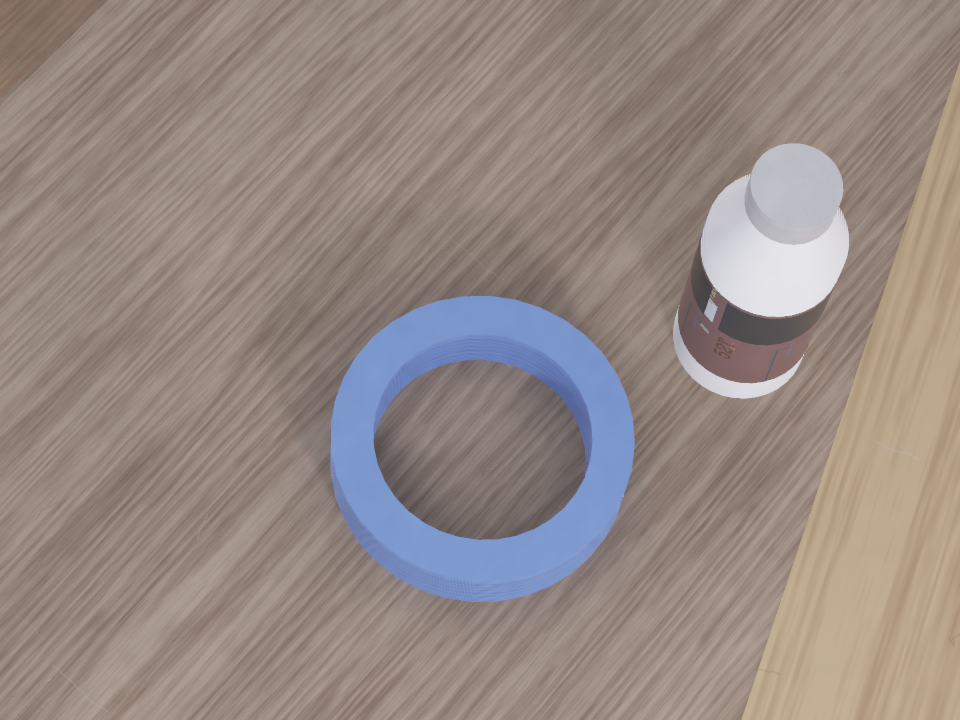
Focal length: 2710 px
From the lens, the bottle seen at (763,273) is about 88.6 centimetres away.
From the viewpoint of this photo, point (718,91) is 102.1 centimetres away.
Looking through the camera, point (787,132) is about 101.6 centimetres away.
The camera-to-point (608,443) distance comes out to 93.9 centimetres.
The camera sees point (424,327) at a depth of 95.2 centimetres.
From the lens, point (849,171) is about 101.2 centimetres away.
